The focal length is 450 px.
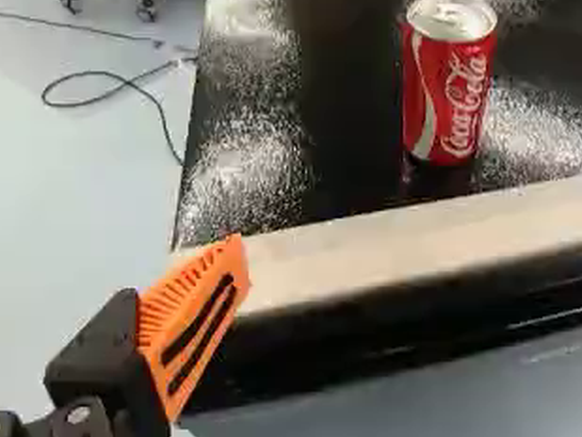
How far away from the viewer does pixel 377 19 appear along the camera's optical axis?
432mm

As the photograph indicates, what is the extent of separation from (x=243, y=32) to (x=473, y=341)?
0.346 meters

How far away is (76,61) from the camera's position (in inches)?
75.56

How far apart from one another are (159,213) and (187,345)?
126.3 centimetres

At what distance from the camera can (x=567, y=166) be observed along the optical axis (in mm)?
284

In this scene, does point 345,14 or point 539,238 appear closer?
point 539,238

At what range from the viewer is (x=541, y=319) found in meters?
0.251

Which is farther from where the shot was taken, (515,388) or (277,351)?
(515,388)

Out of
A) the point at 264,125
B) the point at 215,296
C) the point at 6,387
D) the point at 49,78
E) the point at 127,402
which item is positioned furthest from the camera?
the point at 49,78

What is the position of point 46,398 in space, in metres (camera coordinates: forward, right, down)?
(1.125, -0.463, 0.347)

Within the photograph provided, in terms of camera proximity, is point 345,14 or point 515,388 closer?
point 515,388

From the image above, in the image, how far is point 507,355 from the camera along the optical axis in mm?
262

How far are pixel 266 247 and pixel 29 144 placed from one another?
1575 mm

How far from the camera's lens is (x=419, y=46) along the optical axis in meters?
0.243

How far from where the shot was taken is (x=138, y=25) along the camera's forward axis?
204.9 centimetres

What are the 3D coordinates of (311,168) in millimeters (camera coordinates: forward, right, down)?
(324, 15, -35)

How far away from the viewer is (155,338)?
0.145 metres

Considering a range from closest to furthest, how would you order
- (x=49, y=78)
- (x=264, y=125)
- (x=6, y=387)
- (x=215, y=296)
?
1. (x=215, y=296)
2. (x=264, y=125)
3. (x=6, y=387)
4. (x=49, y=78)

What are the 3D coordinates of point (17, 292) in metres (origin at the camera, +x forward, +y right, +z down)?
(1.298, -0.607, 0.159)

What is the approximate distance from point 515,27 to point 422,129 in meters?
0.217

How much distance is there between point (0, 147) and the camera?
5.413 feet

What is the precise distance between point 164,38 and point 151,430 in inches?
80.12

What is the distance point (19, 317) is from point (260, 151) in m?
1.101
